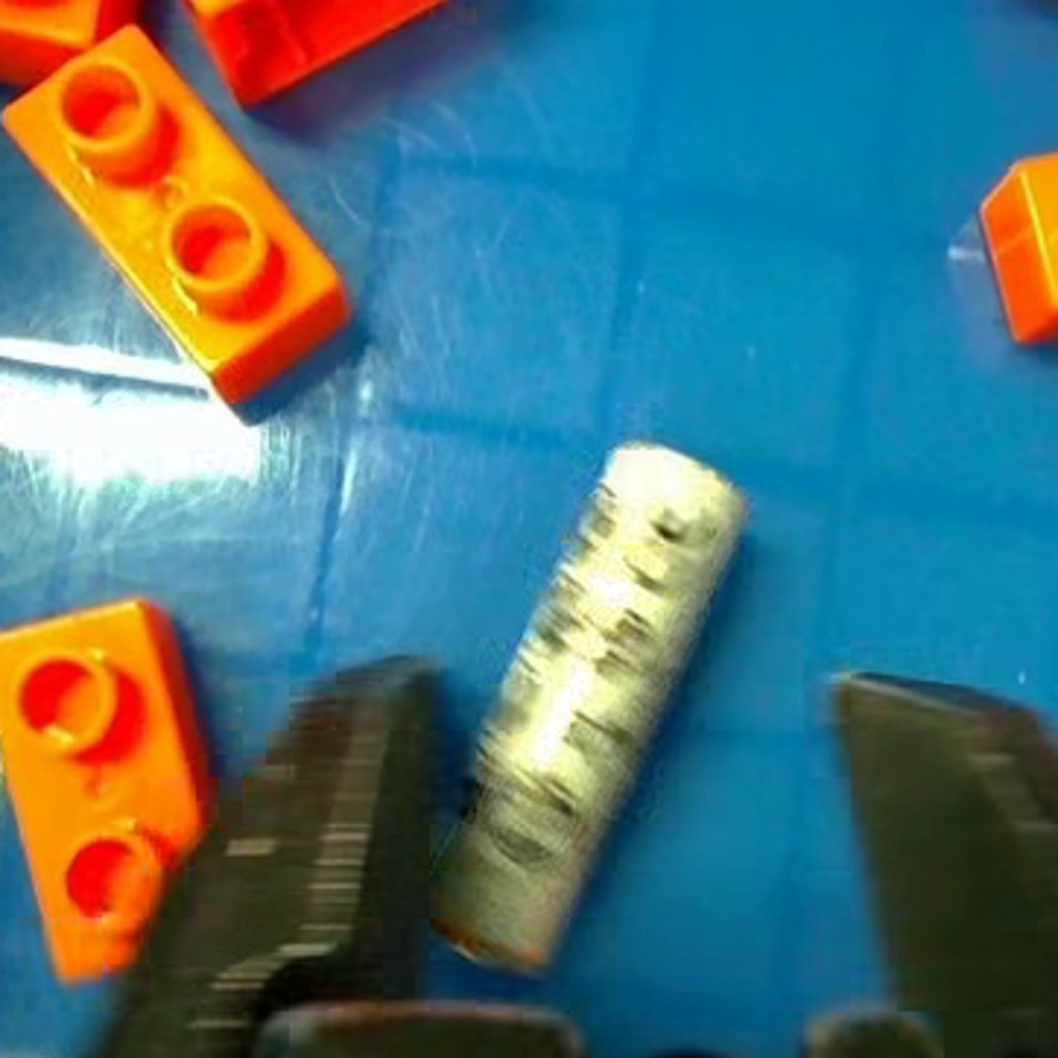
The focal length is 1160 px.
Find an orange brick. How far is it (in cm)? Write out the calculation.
Pixel: (118, 135)
Opposite edges: (117, 263), (245, 160)
Size in the image = √((245 − 117)² + (263 − 160)²) = 164 px
True size ≈ 1.5 cm
Depth = focal length × true size / size in the image = 1160 × 1.5 / 164 = 10.6 cm
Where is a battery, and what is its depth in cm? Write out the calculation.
Pixel: (591, 676)
Opposite edges: (468, 954), (690, 461)
Size in the image = √((690 − 468)² + (954 − 461)²) = 541 px
True size ≈ 4.8 cm
Depth = focal length × true size / size in the image = 1160 × 4.8 / 541 = 10.3 cm
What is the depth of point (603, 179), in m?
0.123
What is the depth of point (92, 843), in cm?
9.8
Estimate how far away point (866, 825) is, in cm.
11.3
